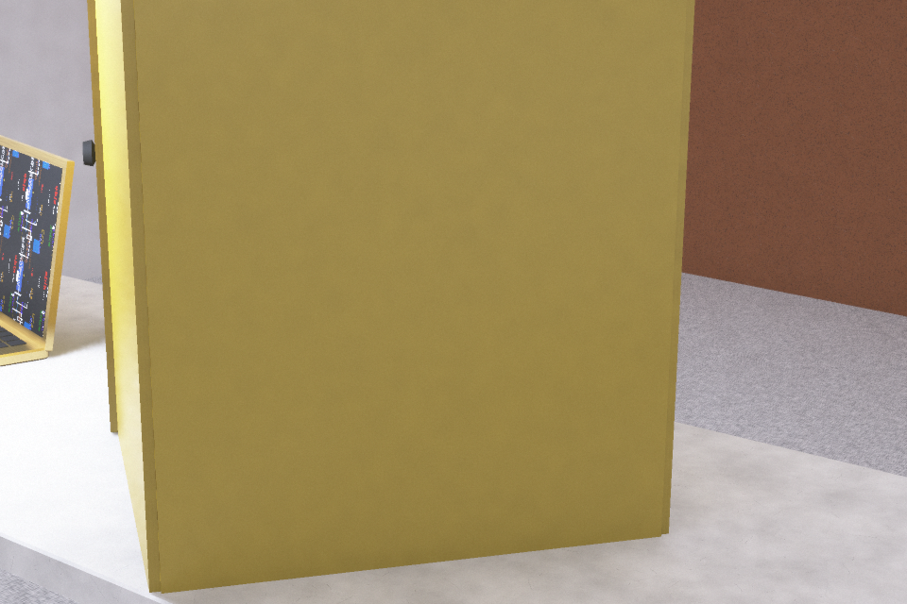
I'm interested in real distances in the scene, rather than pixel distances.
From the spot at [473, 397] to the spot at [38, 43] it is 4.139 meters.
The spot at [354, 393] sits 0.987 meters from the camera.
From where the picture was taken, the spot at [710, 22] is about 5.012 meters away.
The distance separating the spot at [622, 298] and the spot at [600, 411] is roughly 0.083 meters.
